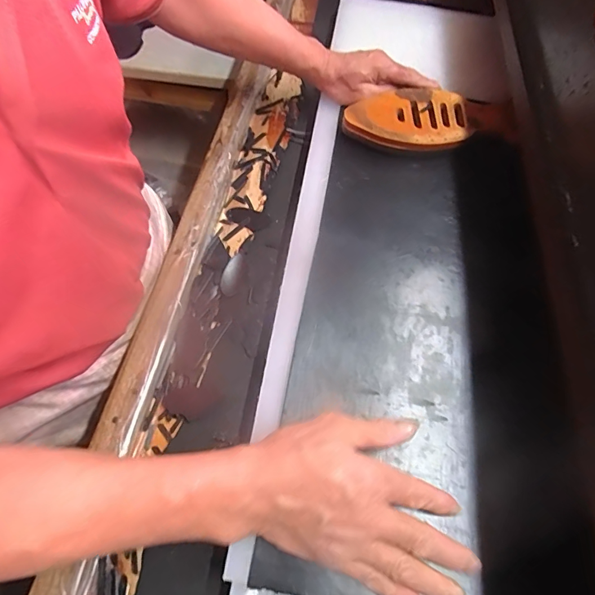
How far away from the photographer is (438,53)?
2.044 ft

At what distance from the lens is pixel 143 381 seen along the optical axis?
1.189 ft

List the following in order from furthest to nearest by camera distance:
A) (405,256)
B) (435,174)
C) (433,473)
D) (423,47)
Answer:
(423,47) > (435,174) > (405,256) > (433,473)

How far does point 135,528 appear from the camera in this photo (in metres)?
0.252

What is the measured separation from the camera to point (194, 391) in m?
0.382

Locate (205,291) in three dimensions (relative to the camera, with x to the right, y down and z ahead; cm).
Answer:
(-10.0, -0.6, 42.9)

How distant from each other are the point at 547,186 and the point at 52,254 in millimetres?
431

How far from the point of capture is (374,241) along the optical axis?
0.426m

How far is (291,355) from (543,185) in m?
0.301

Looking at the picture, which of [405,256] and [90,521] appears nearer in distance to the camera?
[90,521]

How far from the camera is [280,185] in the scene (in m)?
0.507

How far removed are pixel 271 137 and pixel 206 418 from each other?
38.9 centimetres

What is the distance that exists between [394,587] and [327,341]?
18.9 centimetres

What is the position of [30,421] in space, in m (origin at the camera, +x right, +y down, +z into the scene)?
(-0.264, 0.122, 0.389)

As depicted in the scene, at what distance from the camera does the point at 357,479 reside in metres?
0.266

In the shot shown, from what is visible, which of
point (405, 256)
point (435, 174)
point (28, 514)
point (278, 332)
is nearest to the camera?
point (28, 514)

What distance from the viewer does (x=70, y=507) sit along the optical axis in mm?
250

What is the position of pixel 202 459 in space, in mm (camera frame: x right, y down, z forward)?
(-66, 112, 273)

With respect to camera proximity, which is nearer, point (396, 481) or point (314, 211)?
point (396, 481)

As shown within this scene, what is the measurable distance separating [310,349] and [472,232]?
0.228 meters

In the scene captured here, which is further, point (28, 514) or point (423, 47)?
point (423, 47)

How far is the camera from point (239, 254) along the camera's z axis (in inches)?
17.66

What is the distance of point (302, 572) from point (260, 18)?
54.9cm
